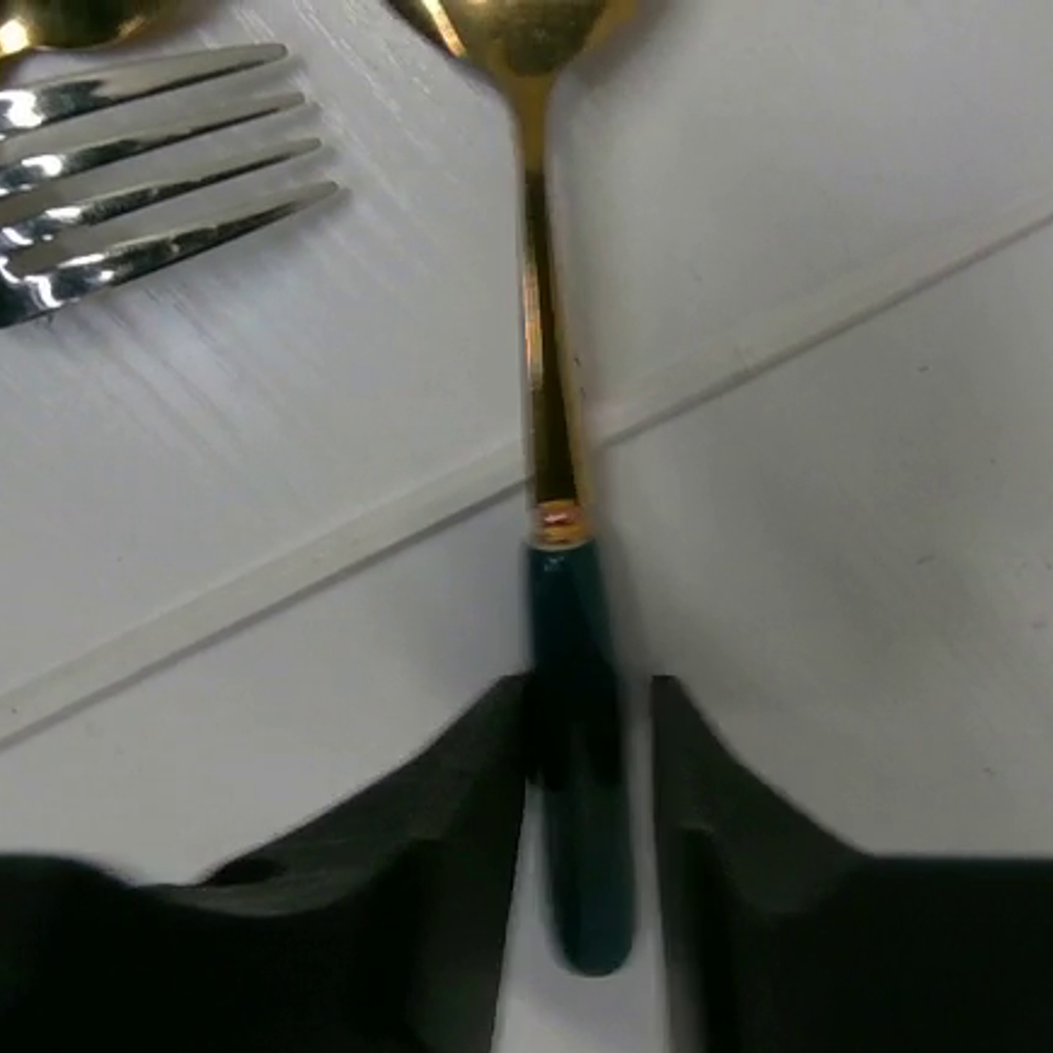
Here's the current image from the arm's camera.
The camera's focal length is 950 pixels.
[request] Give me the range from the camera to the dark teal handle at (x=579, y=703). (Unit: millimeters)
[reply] 140 mm
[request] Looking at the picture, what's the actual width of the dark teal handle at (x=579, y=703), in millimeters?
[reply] 13 mm
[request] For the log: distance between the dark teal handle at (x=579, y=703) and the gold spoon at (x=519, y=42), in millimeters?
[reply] 87 mm
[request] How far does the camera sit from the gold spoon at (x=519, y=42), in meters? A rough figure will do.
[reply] 0.11 m
